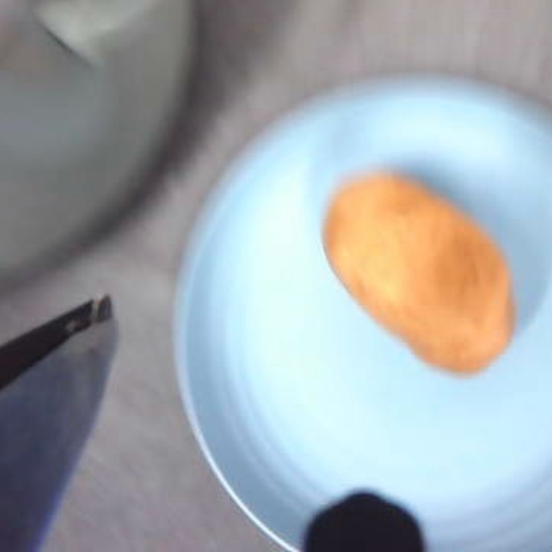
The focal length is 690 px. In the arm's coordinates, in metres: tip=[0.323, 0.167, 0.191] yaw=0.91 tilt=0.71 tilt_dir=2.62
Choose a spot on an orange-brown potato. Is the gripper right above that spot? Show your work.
Orange-brown potato: pixel (414, 259)
Spot straight below the gripper: (396, 373)
Error right in the image: about 0.010 m
Error up in the image: about 0.036 m
Image right, in the arm's axes = (cos(yaw), sin(yaw)) = (cos(0.91), sin(0.91)) = (0.614, 0.790)
Image up, in the arm's axes = (-sin(yaw), cos(yaw)) = (-0.790, 0.614)
Move = error right * image right + error up * image up = 0.010 * (0.614, 0.790) + 0.036 * (-0.790, 0.614) = (-0.022, 0.030) m
Target = tip + move = (0.323, 0.167) + (-0.022, 0.030) = (0.301, 0.197) m
Length of the move = sqrt((-0.022)^2 + 0.030^2) = 0.037 m
Lined up (within 0.02 m)? 0.037 >= 0.02, so no
